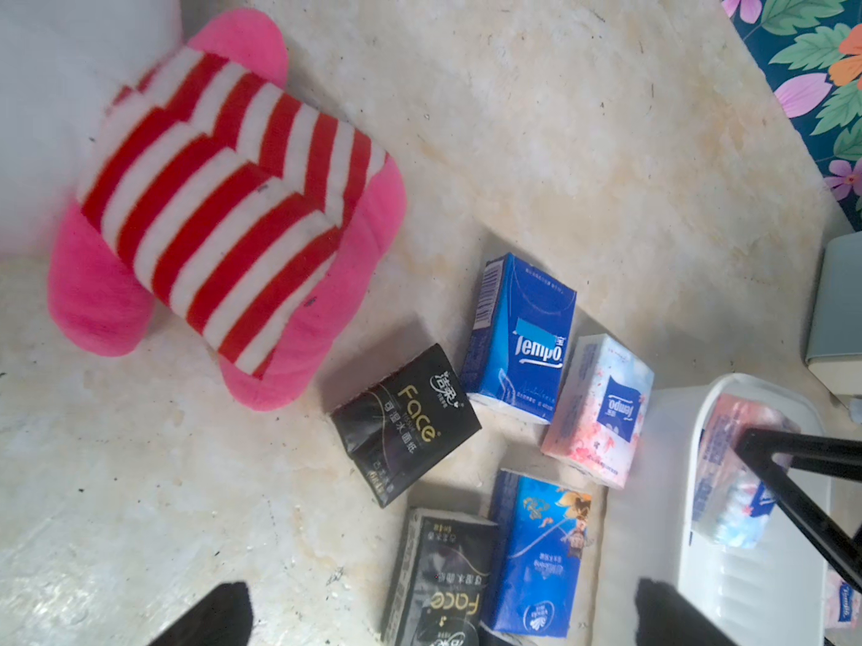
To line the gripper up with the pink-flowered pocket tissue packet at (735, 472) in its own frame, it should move 0.163 meters right and 0.067 meters down.
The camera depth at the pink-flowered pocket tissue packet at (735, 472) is 0.235 meters.
